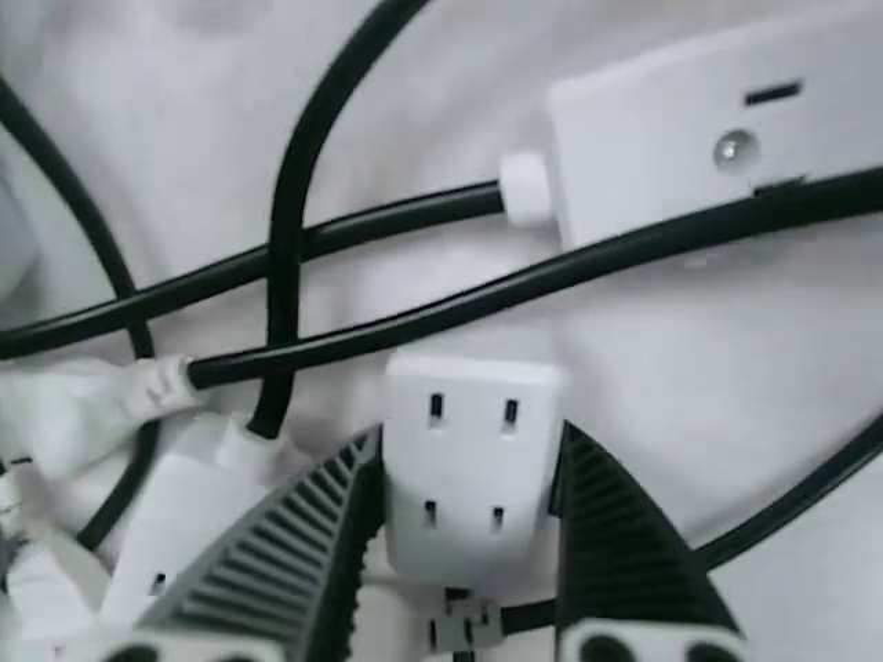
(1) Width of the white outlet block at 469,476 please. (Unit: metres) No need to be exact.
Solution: Maybe 0.03 metres.
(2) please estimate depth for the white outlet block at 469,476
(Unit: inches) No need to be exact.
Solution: That's 4 inches.
